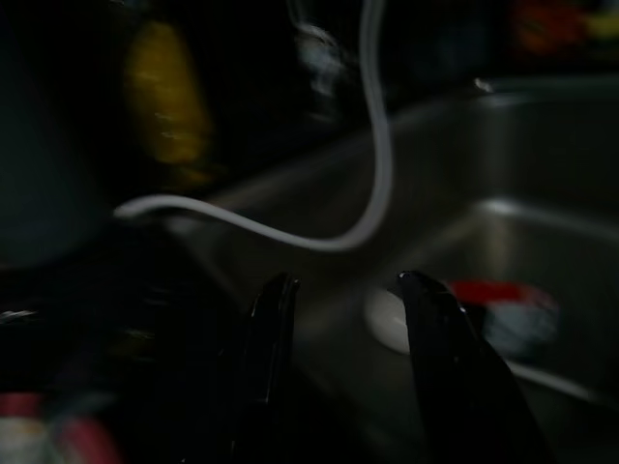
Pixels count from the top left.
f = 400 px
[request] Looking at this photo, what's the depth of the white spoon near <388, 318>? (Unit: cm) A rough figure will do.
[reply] 44 centimetres
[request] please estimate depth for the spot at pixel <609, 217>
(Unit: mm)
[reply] 495 millimetres
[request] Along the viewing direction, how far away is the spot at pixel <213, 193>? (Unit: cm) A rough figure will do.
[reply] 41 centimetres
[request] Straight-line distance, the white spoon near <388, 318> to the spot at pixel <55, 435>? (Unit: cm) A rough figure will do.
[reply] 34 centimetres
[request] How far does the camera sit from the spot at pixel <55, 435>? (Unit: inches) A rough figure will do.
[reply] 6 inches
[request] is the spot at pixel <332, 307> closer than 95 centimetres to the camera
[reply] yes
